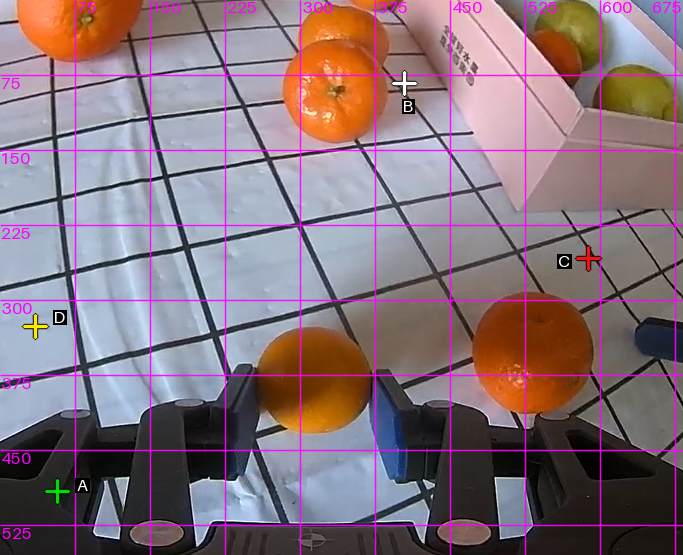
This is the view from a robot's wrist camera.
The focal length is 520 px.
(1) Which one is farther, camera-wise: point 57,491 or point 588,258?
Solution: Point 588,258, I'd say.
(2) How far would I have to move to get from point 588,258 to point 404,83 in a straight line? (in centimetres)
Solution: 14.3 centimeters
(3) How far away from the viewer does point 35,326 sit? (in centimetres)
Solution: Around 16.0 centimeters.
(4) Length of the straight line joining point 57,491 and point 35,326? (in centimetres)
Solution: About 11.8 centimeters apart.
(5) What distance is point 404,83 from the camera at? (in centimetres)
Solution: Depth: 28.9 centimeters.
